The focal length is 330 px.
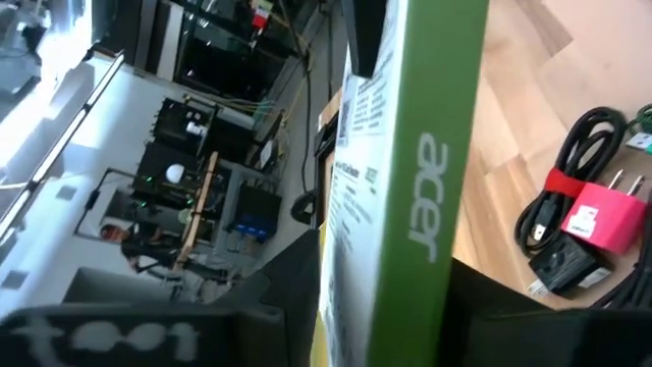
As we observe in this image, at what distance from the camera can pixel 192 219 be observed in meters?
3.443

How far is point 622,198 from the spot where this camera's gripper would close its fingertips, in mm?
213

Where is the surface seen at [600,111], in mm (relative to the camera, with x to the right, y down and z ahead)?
(211, -58, 252)

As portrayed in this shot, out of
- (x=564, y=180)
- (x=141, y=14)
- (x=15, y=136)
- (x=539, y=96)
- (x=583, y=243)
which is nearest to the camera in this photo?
(x=583, y=243)

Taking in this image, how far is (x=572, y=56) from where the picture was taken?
0.316 meters

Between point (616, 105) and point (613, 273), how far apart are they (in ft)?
0.451

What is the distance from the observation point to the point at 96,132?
386.4cm

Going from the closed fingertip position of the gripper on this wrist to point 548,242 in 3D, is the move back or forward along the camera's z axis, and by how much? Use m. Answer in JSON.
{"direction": "forward", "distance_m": 0.158}

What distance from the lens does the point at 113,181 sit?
12.100 feet

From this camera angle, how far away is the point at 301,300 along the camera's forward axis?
7.0 centimetres

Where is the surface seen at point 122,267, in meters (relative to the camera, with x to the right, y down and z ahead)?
(-2.299, 0.903, 3.660)

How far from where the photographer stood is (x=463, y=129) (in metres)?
0.058

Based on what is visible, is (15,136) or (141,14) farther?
(141,14)

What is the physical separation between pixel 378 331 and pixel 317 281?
0.117 ft

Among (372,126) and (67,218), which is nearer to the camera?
(372,126)

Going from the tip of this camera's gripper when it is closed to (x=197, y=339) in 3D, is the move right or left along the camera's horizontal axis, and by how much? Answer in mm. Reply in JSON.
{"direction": "left", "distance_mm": 24}

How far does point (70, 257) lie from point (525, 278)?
4317 mm

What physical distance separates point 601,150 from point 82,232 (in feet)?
13.898

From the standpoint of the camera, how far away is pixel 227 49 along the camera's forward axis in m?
4.498

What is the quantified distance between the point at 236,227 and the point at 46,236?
1.979m

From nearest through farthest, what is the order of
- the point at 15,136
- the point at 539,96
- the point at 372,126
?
the point at 372,126
the point at 539,96
the point at 15,136

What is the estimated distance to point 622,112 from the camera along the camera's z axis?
0.262 meters

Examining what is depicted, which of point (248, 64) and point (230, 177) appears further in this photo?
point (248, 64)

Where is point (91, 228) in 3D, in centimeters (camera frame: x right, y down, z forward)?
(-249.1, 44.1, 343.3)

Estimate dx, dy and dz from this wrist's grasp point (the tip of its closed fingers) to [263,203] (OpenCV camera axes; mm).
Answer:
(-722, 162, 3517)

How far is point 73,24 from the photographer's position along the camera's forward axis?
12.217ft

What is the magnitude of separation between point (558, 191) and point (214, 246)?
3.524m
